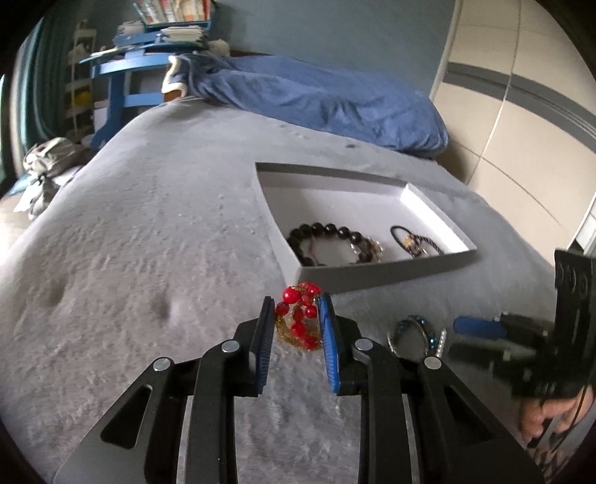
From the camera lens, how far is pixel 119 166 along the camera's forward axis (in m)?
0.255

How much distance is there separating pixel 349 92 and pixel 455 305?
43.25 inches

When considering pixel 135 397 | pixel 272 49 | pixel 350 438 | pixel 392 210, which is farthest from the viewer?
pixel 272 49

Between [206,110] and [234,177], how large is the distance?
1.869 ft

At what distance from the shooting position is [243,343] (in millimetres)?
85

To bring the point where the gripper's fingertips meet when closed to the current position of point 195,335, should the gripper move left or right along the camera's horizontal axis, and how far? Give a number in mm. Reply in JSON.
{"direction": "left", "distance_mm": 68}

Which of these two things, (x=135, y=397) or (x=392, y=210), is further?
(x=392, y=210)

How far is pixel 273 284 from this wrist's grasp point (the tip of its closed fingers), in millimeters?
59

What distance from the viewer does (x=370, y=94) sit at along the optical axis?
0.934 metres

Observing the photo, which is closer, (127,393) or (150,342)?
(127,393)

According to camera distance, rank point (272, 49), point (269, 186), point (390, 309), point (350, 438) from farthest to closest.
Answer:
point (272, 49)
point (269, 186)
point (390, 309)
point (350, 438)

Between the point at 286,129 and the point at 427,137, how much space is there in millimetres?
703

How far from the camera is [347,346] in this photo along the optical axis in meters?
0.082

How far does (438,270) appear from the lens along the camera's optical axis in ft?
0.805

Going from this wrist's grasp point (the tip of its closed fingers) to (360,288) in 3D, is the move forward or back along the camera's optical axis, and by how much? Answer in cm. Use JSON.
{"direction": "forward", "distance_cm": 7.2}

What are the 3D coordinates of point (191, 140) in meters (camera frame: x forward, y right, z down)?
(0.405, -0.222, -0.220)

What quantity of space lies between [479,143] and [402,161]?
108.6cm

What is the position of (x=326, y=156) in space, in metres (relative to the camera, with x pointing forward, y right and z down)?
(0.506, 0.065, -0.211)

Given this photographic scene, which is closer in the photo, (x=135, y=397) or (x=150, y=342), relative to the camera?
(x=135, y=397)

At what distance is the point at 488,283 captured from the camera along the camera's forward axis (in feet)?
0.884

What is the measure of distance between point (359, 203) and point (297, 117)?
0.714m

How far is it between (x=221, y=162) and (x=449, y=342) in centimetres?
40.0

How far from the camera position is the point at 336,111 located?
87.8cm

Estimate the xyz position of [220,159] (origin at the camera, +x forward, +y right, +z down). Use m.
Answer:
(0.357, -0.133, -0.148)

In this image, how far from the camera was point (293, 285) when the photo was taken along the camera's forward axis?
0.562ft

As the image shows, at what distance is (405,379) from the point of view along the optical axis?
65 mm

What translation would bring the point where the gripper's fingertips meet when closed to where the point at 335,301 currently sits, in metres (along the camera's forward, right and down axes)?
(0.055, 0.031, 0.011)
